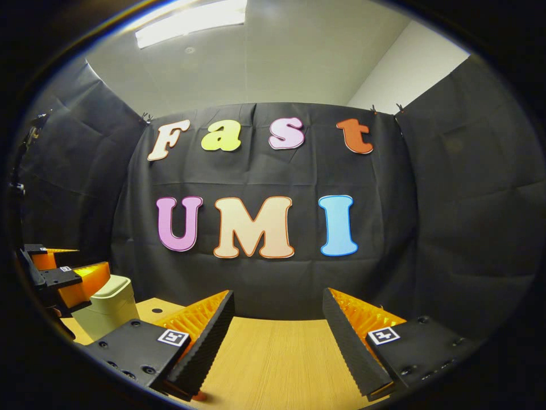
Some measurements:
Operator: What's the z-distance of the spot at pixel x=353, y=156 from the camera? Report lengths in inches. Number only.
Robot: 34.0
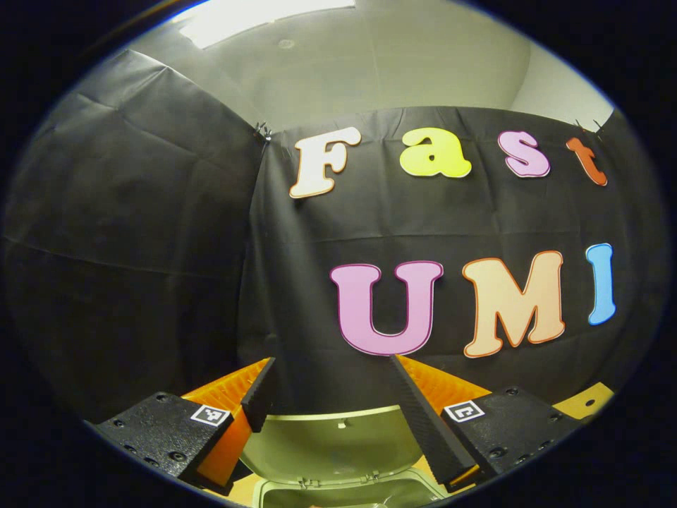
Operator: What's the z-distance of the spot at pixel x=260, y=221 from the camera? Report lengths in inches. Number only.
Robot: 30.0
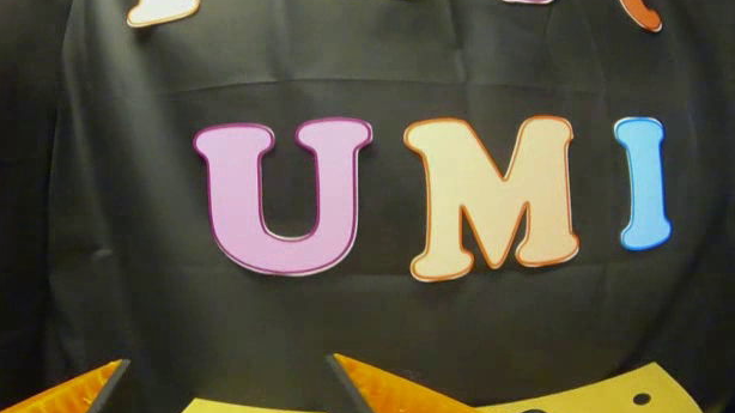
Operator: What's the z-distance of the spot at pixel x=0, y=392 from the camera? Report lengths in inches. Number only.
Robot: 14.0
